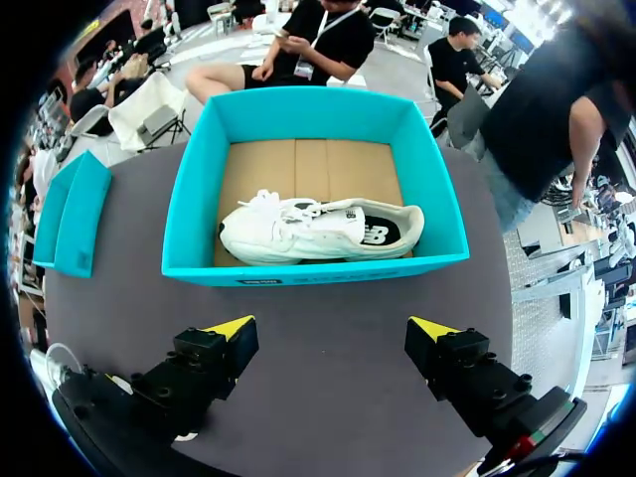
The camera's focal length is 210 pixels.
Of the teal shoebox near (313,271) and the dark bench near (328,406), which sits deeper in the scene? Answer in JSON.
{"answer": "dark bench"}
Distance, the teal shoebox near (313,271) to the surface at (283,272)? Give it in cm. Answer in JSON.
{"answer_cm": 2.9}
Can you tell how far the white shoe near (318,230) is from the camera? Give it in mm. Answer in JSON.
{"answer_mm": 245}
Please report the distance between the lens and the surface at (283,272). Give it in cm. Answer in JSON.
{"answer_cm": 19.3}
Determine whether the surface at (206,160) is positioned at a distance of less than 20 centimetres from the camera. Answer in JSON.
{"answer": false}
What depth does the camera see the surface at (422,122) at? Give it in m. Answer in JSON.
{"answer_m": 0.293}
